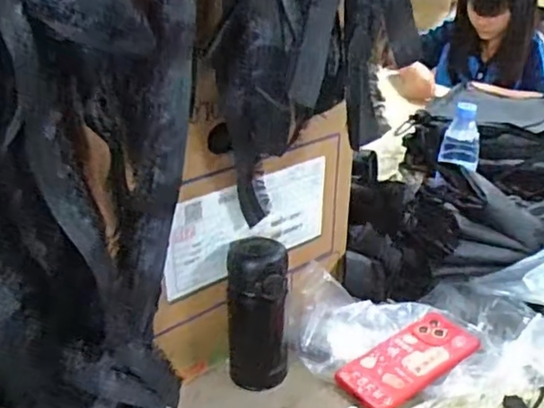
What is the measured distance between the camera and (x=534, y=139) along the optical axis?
1011mm

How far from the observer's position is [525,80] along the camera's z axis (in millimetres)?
1534

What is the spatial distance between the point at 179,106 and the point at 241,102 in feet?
0.29

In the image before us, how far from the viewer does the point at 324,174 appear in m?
0.68

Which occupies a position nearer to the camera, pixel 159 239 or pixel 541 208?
pixel 159 239

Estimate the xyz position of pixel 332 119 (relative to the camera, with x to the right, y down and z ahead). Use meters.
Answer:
(0.066, -0.085, 0.652)

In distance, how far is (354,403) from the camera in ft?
2.01

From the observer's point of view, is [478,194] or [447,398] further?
[478,194]

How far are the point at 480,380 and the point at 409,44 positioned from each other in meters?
0.36

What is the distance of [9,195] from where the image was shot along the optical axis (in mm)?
455

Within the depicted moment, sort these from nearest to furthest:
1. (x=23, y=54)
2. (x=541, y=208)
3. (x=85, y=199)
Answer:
(x=23, y=54) → (x=85, y=199) → (x=541, y=208)

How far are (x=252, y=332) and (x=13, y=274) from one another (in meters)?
0.24

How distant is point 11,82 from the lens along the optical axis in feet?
1.41

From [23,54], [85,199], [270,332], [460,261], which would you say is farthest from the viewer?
[460,261]

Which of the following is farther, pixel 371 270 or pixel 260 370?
pixel 371 270

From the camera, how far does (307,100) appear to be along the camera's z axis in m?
0.52

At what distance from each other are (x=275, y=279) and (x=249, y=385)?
0.433ft

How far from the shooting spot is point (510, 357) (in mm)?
632

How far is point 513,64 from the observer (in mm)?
1456

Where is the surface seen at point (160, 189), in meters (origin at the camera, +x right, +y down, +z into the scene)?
(-0.087, -0.009, 0.500)

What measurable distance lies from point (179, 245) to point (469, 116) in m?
0.57

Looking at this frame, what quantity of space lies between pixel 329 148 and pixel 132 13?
0.28 meters

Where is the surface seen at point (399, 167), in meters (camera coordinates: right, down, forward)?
(0.240, -0.063, 1.124)
